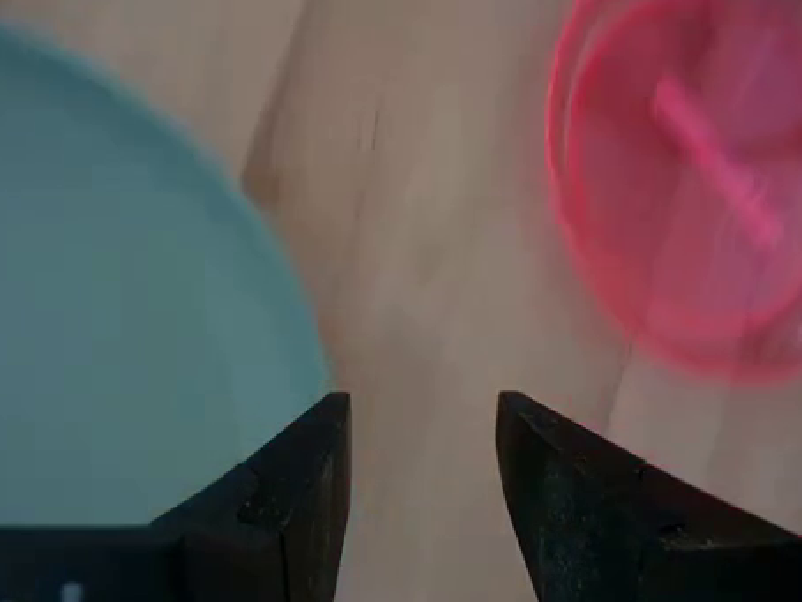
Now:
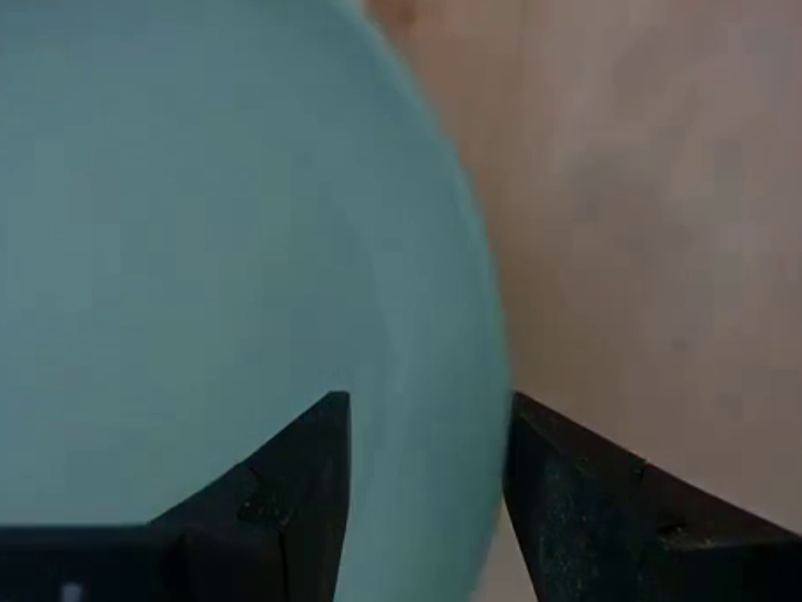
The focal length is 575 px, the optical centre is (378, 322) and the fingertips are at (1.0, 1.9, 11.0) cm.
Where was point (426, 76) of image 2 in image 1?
[287, 241]
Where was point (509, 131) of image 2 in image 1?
[346, 289]
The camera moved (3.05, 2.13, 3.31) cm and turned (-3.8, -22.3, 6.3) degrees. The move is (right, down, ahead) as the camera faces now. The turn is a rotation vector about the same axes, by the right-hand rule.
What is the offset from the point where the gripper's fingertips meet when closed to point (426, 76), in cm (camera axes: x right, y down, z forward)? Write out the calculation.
In image 1: (287, 241)
Lens distortion: small
Corrected for the turn = (287, 241) rotated by (3.8, 22.3, -6.3) degrees = (503, 198)
Disparity in y = 198 - 76 = 122 px
Pixels from centre = 198 - 322 = -124 px
Depth = (focal length × move down - pixels from centre × move ahead) / disparity = (575 × 2.13 - (-124) × 3.31) / 122 = (1224.75 - (-410.44)) / 122 = 1635.19 / 122 = 13.4 cm
Right of the camera = (x - centre x) × depth / focal length = (426 - 378) × 13.4 / 575 = 1.1 cm
Down from the camera = (y - centre y) × depth / focal length = (76 - 322) × 13.4 / 575 = -5.7 cm
Offset = (right, down, depth) - fingertips = (1.1, -5.7, 13.4) - (1.0, 1.9, 11.0) = (0.1, -7.6, 2.4) cm
Is that point where the fingertips would close? no
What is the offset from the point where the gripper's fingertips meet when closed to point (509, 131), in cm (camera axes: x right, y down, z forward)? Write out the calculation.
In image 1: (346, 289)
Lens distortion: small
Corrected for the turn = (346, 289) rotated by (3.8, 22.3, -6.3) degrees = (571, 238)
Disparity in y = 238 - 131 = 107 px
Pixels from centre = 238 - 322 = -84 px
Depth = (focal length × move down - pixels from centre × move ahead) / disparity = (575 × 2.13 - (-84) × 3.31) / 107 = (1224.75 - (-278.04)) / 107 = 1502.79 / 107 = 14.0 cm
Right of the camera = (x - centre x) × depth / focal length = (509 - 378) × 14.0 / 575 = 3.2 cm
Down from the camera = (y - centre y) × depth / focal length = (131 - 322) × 14.0 / 575 = -4.7 cm
Offset = (right, down, depth) - fingertips = (3.2, -4.7, 14.0) - (1.0, 1.9, 11.0) = (2.2, -6.6, 3.0) cm
Is that point where the fingertips would close? no
